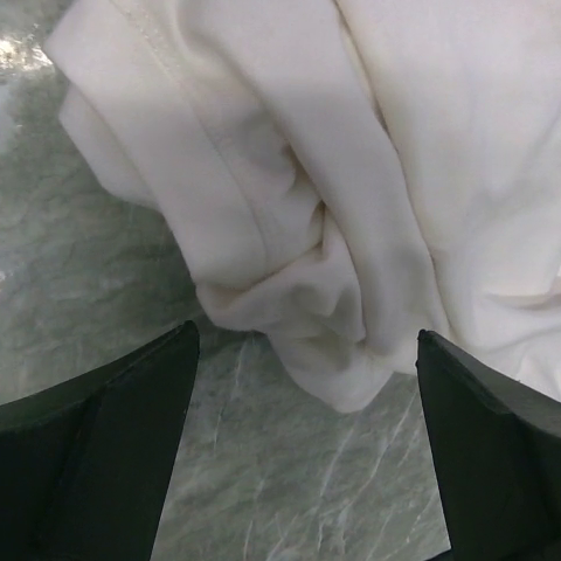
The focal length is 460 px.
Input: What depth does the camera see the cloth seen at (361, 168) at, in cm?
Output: 12.8 centimeters
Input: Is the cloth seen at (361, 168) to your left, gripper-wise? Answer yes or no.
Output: No
